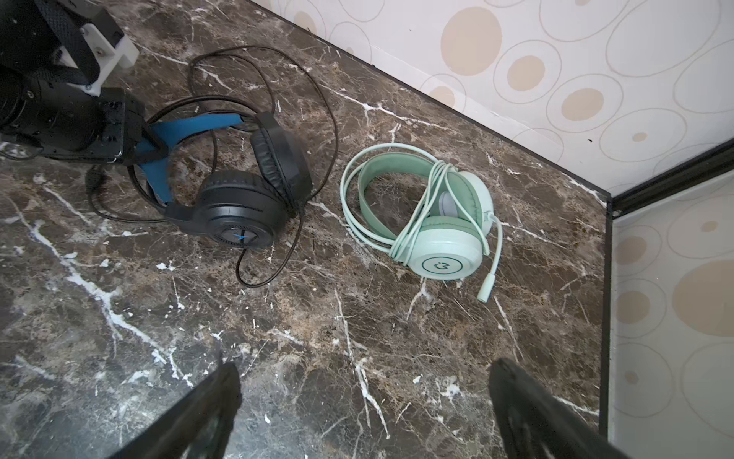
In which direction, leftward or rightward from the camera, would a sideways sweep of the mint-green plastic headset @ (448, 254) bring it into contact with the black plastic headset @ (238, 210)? Leftward.
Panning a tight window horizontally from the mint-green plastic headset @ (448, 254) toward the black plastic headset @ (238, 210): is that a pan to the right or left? Left.
